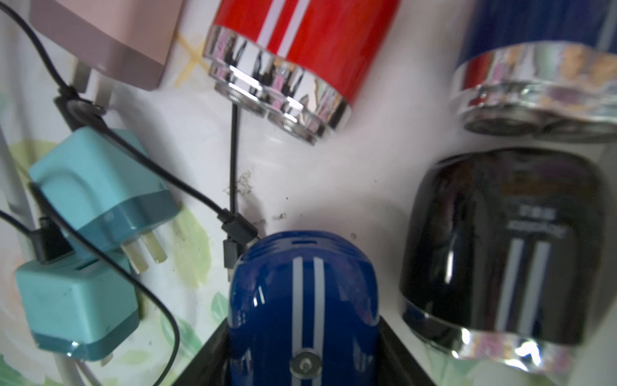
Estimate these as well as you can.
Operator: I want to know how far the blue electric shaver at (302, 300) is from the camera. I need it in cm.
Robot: about 6cm
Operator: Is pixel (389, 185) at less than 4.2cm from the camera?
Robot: nope
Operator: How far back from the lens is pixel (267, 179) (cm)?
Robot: about 10cm
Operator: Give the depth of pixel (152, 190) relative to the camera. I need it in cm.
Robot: about 10cm
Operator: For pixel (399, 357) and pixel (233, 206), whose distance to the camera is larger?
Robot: pixel (233, 206)
